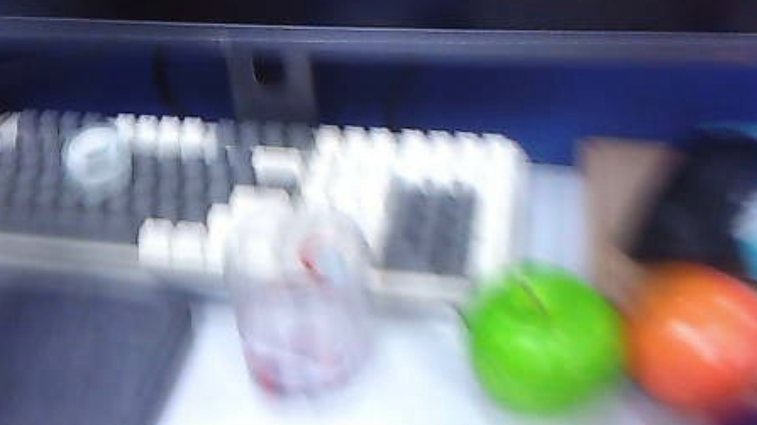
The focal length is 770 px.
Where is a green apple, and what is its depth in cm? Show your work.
Position in the image: (546, 334)
Edges: (477, 370), (608, 304)
Apparent size = sqrt((608 - 477)**2 + (370 - 304)**2) = 147 px
Real size ~ 7.7 cm
Distance = focal length * real size / apparent size = 770 * 7.7 / 147 = 40.3 cm
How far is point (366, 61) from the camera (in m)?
0.583
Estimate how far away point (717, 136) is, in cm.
48.3
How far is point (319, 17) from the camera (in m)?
0.434
